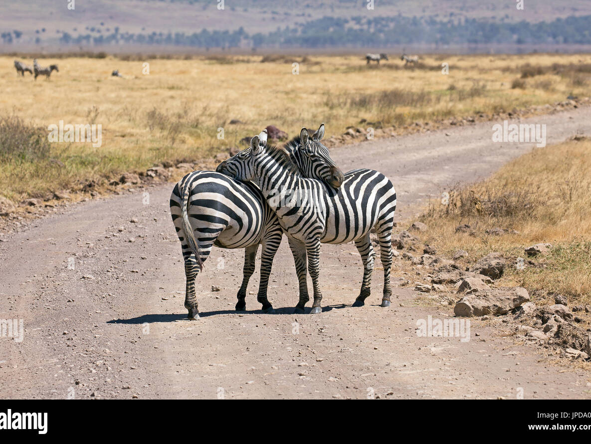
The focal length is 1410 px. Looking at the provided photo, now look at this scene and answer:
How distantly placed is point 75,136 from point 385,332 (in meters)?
29.5

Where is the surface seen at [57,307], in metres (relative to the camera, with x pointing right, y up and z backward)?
(-2.99, -1.08, -17.72)

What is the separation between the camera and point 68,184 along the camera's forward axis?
31846mm

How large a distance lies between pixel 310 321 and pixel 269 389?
12.5 ft

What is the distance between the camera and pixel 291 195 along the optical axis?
16531mm

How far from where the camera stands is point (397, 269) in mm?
21640

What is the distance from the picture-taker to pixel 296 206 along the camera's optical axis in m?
16.5

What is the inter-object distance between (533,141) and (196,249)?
31831 millimetres

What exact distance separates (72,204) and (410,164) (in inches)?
474

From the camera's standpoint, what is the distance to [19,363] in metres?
14.2

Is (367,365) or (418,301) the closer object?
(367,365)

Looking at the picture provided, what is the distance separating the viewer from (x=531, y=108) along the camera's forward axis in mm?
60651

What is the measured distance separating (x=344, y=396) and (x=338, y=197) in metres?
5.26

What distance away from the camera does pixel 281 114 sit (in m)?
56.0

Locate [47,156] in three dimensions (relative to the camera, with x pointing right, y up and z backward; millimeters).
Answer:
(-6173, 1639, -35128)

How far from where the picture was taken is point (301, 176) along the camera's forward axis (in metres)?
17.5

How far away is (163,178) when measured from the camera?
113 feet

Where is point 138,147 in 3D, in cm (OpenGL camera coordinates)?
(-450, 214, -4056)

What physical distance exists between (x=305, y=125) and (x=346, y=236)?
101 feet

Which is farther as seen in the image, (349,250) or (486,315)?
(349,250)
